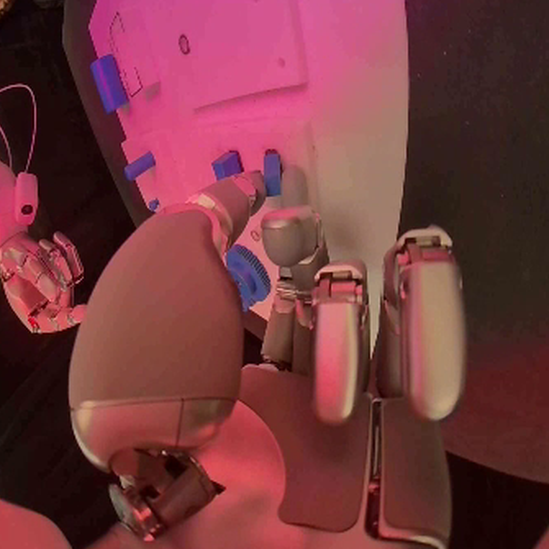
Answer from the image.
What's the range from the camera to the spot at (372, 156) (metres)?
0.105
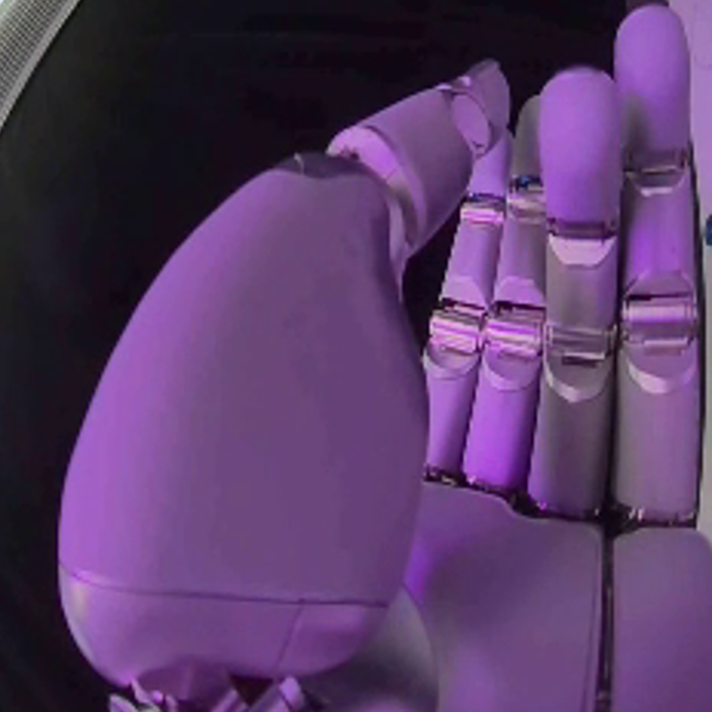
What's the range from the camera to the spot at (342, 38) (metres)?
0.762
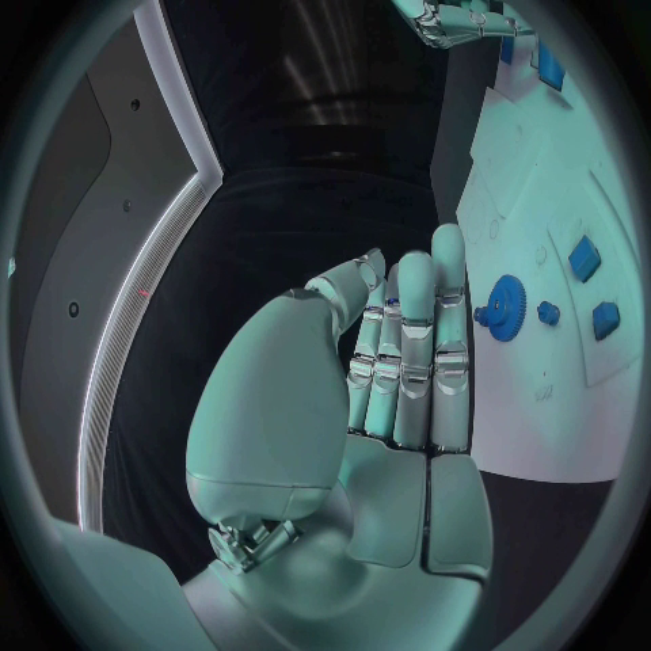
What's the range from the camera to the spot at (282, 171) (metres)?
1.039
